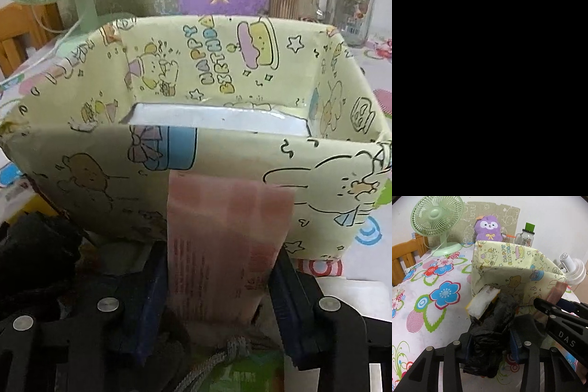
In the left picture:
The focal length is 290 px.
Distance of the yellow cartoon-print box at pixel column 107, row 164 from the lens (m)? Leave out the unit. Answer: 0.118
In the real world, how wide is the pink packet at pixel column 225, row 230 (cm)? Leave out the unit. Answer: 3.9
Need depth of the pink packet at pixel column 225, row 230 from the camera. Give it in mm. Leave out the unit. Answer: 96
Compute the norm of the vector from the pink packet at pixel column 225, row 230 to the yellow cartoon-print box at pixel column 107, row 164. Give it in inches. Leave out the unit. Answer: 2.3
